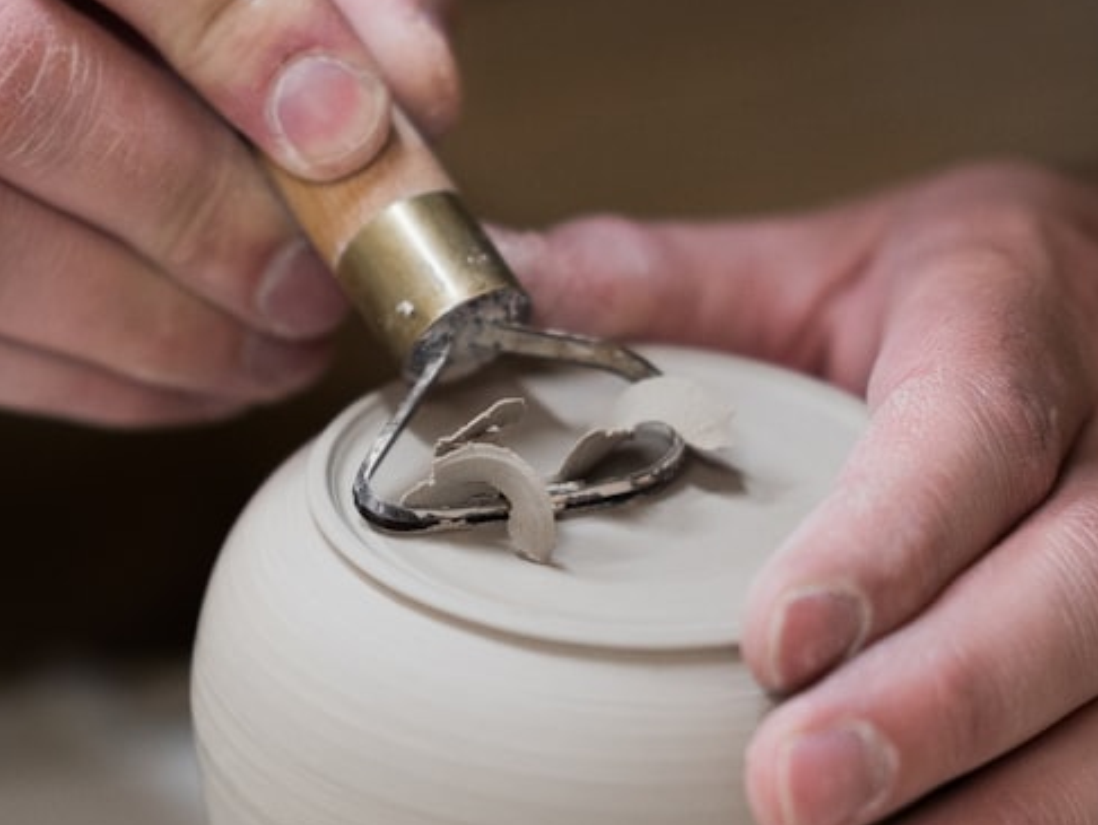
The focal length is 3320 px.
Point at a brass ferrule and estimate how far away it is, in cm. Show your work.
Pixel: (428, 279)
Edges: (349, 245), (520, 319)
Span in the image = √((520 - 349)² + (319 - 245)²) = 186 px
Actual span ≈ 1.8 cm
Distance from the camera = focal length × actual span / span in the image = 3320 × 1.8 / 186 = 32.1 cm
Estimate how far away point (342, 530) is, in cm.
31.1
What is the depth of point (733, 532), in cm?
31.4
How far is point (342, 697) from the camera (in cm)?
30.2
